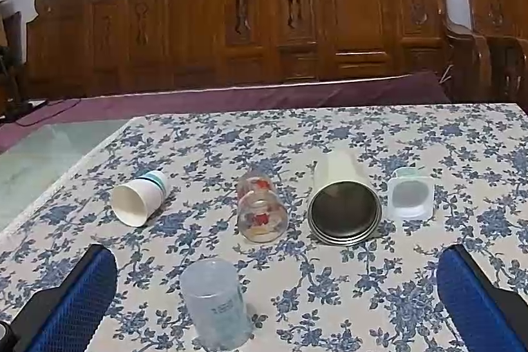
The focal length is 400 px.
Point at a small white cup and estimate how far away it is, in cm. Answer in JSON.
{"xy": [134, 200], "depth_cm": 56.3}
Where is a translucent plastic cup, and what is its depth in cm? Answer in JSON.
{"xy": [208, 285], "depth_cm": 33.7}
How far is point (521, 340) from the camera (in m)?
0.065
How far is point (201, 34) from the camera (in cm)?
164.6
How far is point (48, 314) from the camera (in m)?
0.075
